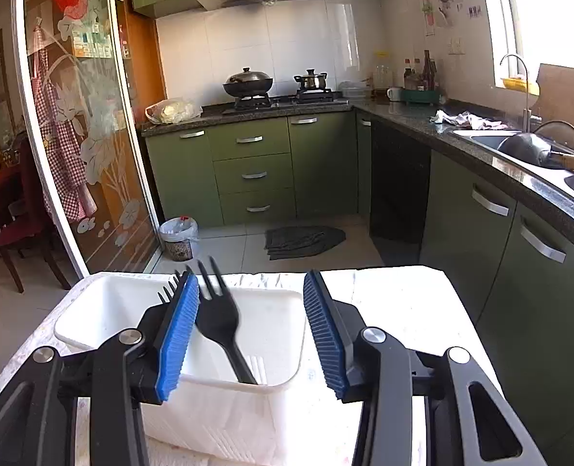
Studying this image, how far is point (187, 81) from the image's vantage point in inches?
75.70

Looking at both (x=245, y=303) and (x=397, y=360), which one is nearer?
(x=397, y=360)

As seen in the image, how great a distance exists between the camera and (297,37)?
1.82 meters

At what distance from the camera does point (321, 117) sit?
1.60 m

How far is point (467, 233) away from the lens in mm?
672

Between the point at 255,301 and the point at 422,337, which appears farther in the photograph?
the point at 422,337

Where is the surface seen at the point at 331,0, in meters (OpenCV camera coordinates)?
(0.400, -1.688, 1.688)

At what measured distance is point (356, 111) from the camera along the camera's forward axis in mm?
1563

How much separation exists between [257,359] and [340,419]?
119mm

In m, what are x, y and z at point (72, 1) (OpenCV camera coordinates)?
(-0.940, -1.048, 0.767)

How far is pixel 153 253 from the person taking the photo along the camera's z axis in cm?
172.9

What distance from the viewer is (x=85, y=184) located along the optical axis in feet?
3.48

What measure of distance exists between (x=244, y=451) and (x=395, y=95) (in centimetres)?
187.2

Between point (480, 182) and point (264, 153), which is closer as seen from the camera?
point (480, 182)

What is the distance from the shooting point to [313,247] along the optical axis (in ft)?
5.84

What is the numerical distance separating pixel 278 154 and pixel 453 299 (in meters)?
1.49

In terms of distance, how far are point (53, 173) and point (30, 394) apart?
45.81 inches
